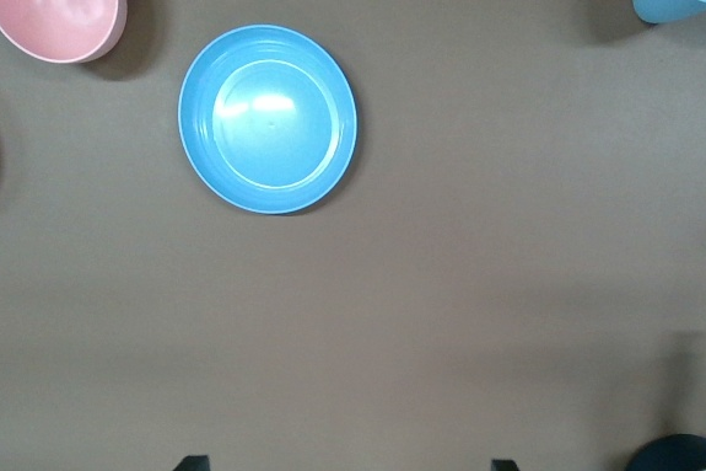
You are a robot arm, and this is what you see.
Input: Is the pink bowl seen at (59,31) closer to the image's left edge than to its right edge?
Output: yes
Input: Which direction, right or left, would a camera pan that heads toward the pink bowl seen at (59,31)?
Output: left
